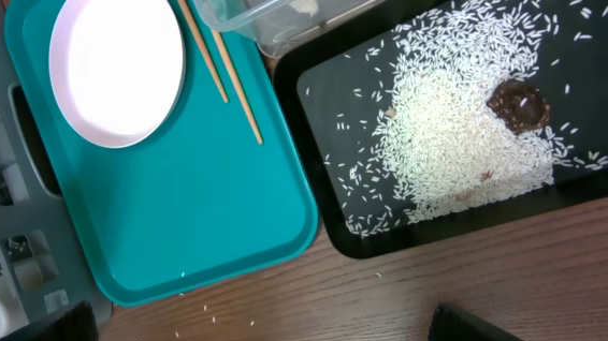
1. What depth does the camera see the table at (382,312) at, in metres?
About 0.330 m from the camera.
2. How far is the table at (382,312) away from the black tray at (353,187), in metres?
Somewhere around 0.123 m.
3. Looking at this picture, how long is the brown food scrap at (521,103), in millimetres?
It's about 43 mm long.
